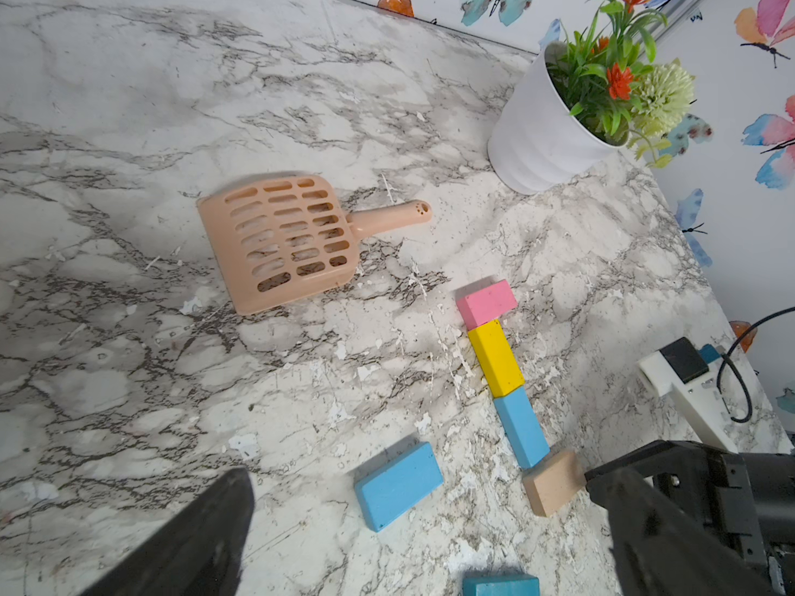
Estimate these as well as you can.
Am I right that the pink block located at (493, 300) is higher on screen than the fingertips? Yes.
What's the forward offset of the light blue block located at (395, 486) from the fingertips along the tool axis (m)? I'd say 0.099m.
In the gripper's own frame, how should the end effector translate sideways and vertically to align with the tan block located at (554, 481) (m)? The in-plane displacement from the gripper axis to the tan block located at (554, 481) amounts to 0.107m to the right and 0.196m down.
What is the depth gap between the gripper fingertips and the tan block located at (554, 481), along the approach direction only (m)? 0.140m ahead.
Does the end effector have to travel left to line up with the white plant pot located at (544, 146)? no
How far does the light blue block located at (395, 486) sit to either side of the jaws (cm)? Should be 2.2cm to the left.
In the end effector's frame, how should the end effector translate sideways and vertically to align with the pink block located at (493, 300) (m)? The gripper should go 0.064m to the right and 0.091m down.
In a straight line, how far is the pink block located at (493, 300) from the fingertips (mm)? About 267mm straight-line.
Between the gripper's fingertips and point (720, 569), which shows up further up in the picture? The gripper's fingertips are further up in the picture.
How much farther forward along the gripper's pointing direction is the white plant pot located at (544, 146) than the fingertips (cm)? Approximately 34.2cm.
